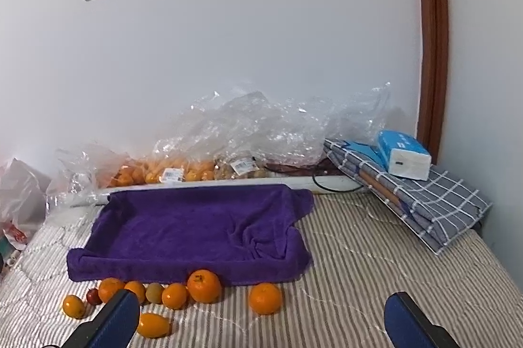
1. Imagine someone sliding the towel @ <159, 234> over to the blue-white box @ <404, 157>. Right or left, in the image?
right
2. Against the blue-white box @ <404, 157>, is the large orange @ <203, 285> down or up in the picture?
down
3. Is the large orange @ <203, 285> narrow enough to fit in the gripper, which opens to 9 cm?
yes
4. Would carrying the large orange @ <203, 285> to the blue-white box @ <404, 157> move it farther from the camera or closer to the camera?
farther
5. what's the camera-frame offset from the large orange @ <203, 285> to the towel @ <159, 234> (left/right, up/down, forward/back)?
10.5 cm left, 5.0 cm up and 13.4 cm forward
